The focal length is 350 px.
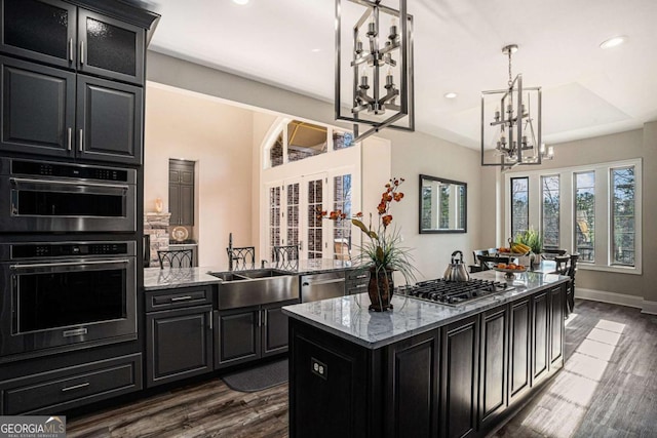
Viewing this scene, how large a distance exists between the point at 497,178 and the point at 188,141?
6630 mm

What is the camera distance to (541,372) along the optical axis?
114 inches

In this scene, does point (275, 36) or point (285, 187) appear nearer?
point (275, 36)

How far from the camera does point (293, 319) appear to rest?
1.99m

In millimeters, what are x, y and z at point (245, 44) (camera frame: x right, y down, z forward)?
(-749, -1581, 3186)

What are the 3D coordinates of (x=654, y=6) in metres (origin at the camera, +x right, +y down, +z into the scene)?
(2.38, -1.55, 2.57)

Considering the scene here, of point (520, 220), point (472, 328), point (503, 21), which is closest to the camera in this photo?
point (472, 328)

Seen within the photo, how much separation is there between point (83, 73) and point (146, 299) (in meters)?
1.70

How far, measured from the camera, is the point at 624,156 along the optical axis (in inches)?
233

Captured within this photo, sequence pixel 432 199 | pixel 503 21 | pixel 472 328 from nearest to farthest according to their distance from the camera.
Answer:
pixel 472 328, pixel 503 21, pixel 432 199

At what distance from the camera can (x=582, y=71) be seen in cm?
372

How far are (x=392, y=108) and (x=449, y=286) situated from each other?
137 cm

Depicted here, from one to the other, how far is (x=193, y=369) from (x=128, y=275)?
3.23ft

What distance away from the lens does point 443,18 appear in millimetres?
2758

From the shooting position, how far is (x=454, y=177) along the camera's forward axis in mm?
6711

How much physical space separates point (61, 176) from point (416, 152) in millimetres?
4853

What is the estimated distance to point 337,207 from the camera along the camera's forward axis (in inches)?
246

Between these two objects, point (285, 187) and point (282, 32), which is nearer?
point (282, 32)

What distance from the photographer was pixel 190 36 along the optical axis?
3.04m

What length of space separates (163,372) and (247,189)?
6158 mm

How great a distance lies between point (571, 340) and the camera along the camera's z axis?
4.24 m

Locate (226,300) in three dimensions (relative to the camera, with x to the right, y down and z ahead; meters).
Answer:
(-0.91, 0.72, 3.13)

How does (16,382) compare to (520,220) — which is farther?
(520,220)
